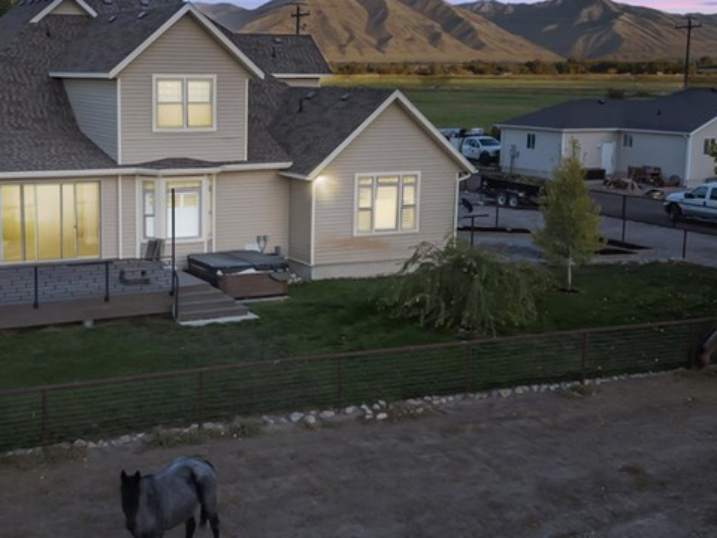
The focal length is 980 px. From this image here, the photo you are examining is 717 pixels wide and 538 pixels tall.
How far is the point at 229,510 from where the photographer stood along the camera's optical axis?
41.1ft

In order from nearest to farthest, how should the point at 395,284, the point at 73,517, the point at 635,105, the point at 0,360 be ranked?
the point at 73,517 < the point at 0,360 < the point at 395,284 < the point at 635,105

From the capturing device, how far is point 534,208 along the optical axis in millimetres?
44859

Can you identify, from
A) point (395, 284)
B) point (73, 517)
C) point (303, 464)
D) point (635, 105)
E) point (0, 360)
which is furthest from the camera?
point (635, 105)

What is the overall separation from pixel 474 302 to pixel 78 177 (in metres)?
10.1

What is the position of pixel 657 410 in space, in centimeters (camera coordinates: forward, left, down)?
(1758, -503, 239)

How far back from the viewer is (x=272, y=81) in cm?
3213

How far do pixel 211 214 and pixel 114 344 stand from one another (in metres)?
7.08

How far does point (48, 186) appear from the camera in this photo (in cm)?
2354

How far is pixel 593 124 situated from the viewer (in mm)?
53678

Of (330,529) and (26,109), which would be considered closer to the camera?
(330,529)

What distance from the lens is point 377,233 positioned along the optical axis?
2770cm

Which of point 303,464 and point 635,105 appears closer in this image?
point 303,464

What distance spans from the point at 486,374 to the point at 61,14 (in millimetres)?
19960

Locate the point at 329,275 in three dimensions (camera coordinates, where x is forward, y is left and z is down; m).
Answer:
(27.01, 0.84, 0.18)

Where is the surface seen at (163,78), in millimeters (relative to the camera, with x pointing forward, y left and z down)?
(25007, 5091, -4982)

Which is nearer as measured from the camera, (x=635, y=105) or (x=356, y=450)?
(x=356, y=450)

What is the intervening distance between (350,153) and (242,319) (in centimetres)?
646

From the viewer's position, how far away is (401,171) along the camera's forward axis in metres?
27.6

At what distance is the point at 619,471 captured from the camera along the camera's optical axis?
578 inches

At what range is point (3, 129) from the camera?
963 inches

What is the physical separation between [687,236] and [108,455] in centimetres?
2904

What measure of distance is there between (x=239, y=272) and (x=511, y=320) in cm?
651
